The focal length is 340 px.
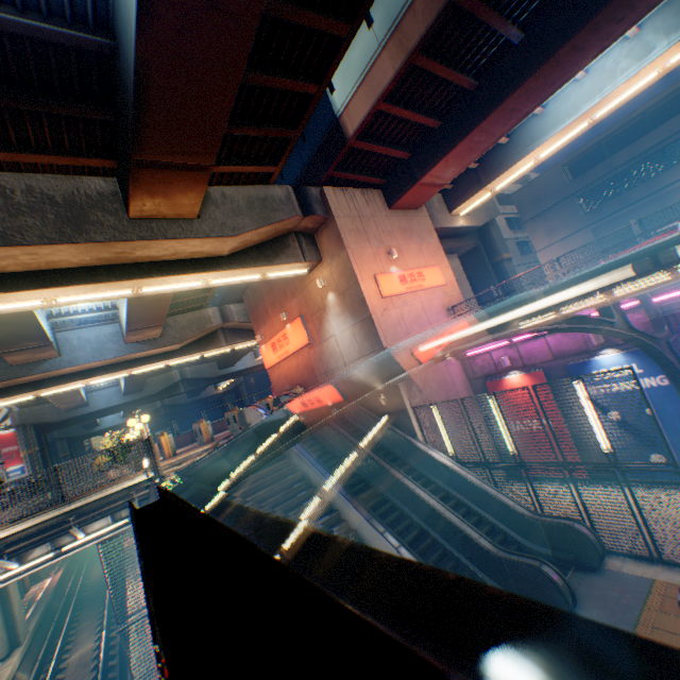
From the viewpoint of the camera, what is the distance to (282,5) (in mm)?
7664

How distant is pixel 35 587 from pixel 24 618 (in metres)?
12.1

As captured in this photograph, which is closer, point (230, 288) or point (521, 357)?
point (521, 357)

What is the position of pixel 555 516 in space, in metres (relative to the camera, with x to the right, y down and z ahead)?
(6.12, 5.03, 9.66)

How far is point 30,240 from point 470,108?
48.7ft

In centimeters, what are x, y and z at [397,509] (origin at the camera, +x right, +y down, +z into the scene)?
(194, 569, 1141)

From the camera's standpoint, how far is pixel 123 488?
1235 centimetres

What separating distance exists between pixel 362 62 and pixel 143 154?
8.21 meters

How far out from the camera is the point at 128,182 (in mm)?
9539

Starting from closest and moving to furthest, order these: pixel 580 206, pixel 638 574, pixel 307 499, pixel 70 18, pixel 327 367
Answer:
pixel 70 18, pixel 638 574, pixel 307 499, pixel 327 367, pixel 580 206

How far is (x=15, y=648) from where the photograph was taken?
1680 cm

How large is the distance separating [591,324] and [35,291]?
1460 centimetres

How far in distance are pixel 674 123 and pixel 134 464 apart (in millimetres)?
37562

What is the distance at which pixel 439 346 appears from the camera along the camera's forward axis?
13.4 ft

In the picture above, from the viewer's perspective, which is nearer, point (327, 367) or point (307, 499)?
point (307, 499)

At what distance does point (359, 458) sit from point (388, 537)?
3670 millimetres

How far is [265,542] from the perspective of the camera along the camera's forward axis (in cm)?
65

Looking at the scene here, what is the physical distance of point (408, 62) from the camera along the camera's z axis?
34.6ft

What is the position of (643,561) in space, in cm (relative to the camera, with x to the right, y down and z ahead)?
(763, 557, 855)

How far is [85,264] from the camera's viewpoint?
421 inches

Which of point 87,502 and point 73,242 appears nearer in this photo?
point 73,242

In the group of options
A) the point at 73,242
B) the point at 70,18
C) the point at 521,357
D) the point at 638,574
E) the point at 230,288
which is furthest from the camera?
the point at 230,288

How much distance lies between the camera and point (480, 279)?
24.2 m
